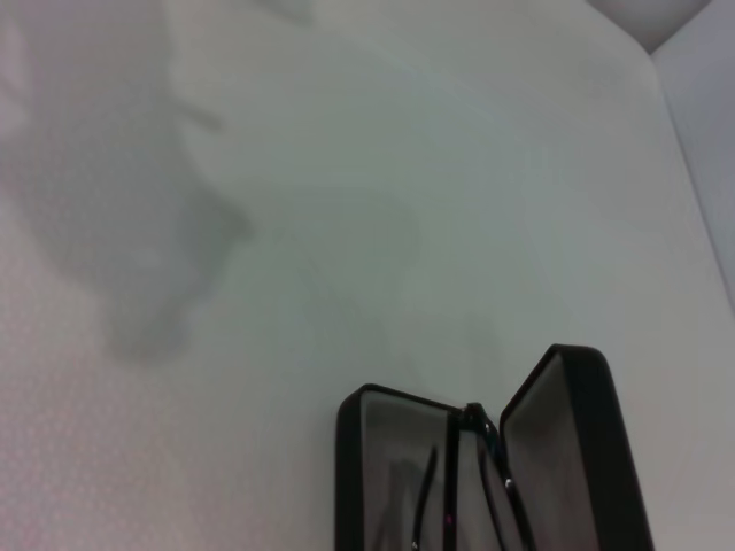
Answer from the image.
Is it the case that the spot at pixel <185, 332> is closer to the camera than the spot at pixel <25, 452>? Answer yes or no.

No

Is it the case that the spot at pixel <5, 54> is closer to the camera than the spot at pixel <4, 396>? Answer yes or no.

No

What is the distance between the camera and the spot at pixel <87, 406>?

19.8 centimetres

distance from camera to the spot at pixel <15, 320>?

19.8 centimetres

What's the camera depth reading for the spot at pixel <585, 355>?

21.0 centimetres

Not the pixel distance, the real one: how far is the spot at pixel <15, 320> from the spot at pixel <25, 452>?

3.8 centimetres

